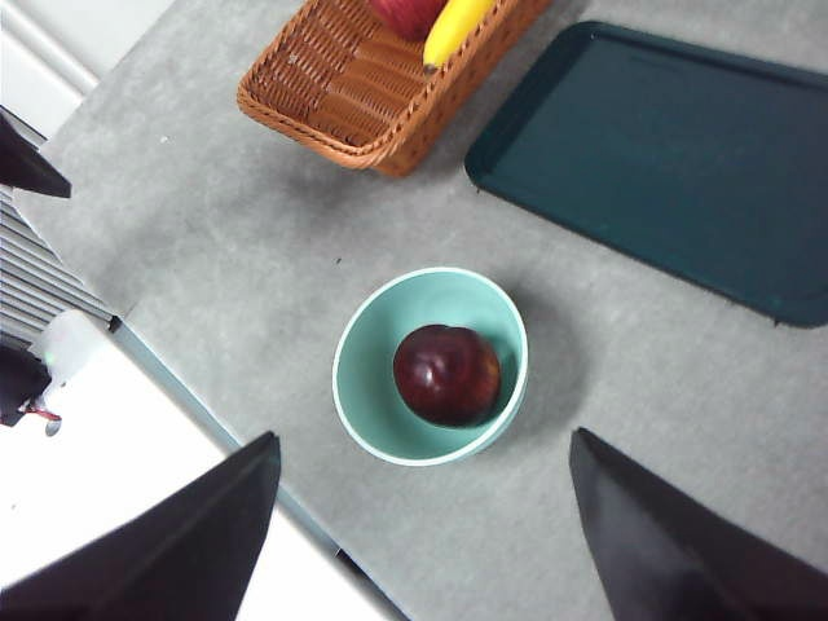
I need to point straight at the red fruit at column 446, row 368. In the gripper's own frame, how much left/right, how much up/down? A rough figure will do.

0.01 m right and 0.07 m down

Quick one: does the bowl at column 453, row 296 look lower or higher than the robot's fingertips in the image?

higher

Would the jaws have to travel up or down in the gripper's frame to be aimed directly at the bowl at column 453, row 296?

down

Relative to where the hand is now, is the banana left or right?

right

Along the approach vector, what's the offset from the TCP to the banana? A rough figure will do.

approximately 0.38 m

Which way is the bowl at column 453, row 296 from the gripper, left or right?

right

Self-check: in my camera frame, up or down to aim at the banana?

up

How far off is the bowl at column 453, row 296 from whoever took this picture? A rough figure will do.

approximately 0.37 m

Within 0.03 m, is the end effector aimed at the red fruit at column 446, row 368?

no

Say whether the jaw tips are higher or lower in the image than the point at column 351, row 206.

lower

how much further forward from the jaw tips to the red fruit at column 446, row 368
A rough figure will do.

approximately 0.18 m

